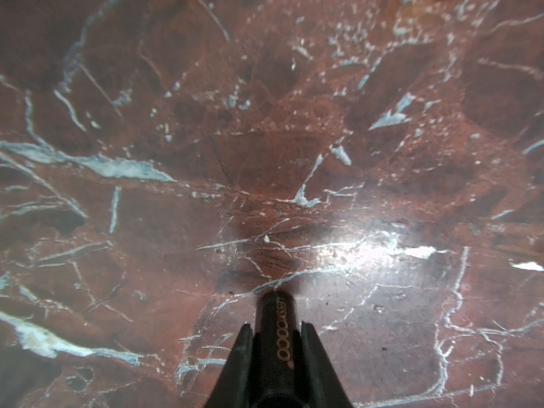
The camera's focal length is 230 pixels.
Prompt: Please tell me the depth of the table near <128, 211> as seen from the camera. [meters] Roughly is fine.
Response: 0.10 m, roughly.

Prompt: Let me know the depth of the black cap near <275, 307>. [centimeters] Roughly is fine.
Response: 10 cm.

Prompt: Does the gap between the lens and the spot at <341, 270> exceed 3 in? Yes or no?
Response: yes

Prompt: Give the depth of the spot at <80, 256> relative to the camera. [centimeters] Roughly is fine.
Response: Looks like 11 cm.

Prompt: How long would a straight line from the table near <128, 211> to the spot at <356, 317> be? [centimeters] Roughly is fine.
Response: I get 12 cm.

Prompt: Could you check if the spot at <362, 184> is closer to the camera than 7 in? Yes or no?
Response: yes

